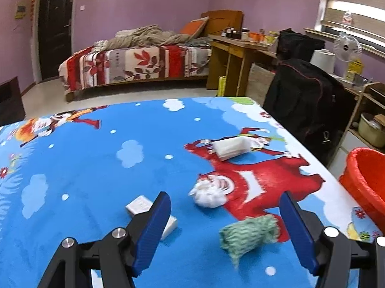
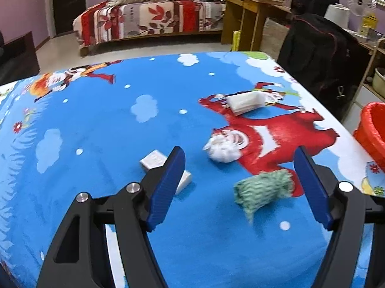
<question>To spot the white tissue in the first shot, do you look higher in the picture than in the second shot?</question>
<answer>no</answer>
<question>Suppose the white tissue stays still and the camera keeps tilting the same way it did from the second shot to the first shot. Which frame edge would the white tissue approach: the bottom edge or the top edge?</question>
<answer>the bottom edge</answer>
